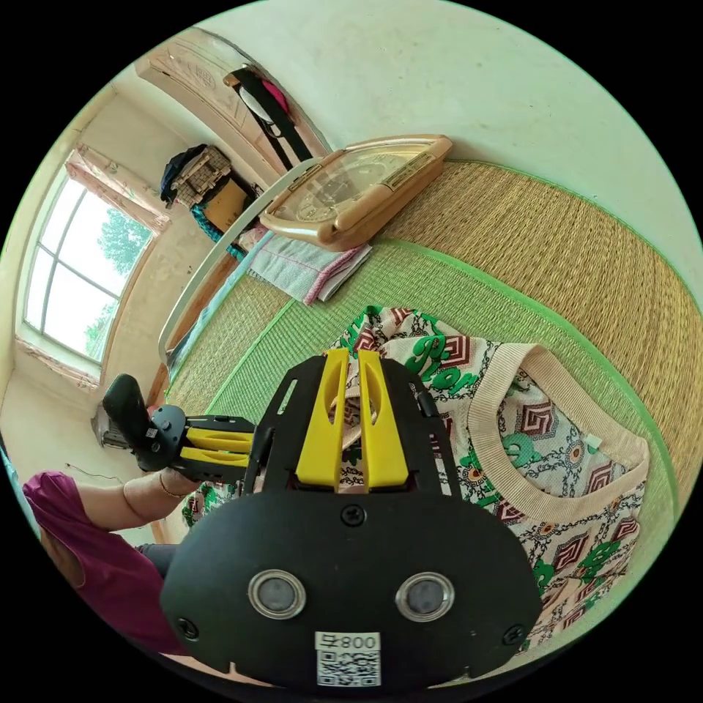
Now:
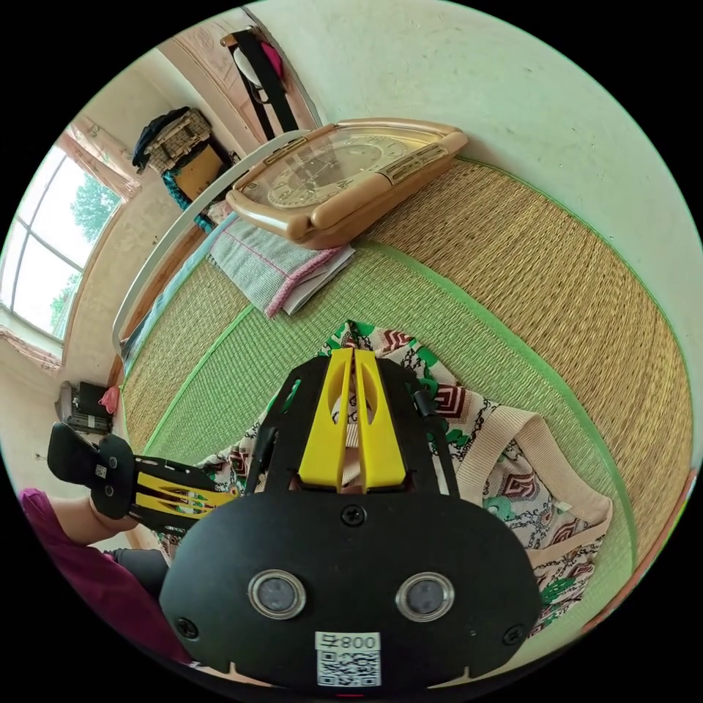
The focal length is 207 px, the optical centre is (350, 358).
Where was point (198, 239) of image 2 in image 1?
[231, 266]
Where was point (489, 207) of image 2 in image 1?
[478, 195]
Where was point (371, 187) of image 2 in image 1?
[376, 195]
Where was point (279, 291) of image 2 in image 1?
[314, 283]
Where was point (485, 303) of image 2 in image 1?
[481, 267]
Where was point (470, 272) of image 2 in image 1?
[466, 246]
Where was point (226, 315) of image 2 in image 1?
[269, 313]
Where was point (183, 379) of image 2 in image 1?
[230, 371]
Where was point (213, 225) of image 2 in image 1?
[245, 252]
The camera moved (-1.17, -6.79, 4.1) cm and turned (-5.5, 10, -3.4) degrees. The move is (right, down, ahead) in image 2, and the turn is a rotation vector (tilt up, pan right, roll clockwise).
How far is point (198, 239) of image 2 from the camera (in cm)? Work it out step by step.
Same point in image 1: (231, 266)
Lens distortion: too large to triangulate
Estimated depth: about 167.1 cm
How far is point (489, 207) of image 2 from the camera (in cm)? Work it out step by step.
Same point in image 1: (478, 195)
Lens distortion: too large to triangulate
Estimated depth: about 21.3 cm
